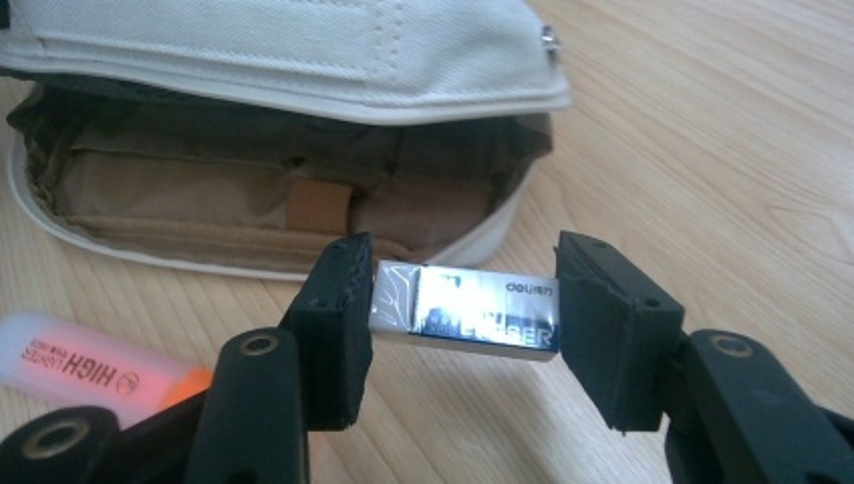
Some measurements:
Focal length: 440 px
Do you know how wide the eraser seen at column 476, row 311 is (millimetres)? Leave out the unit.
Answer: 15
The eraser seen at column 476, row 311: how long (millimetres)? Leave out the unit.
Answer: 36
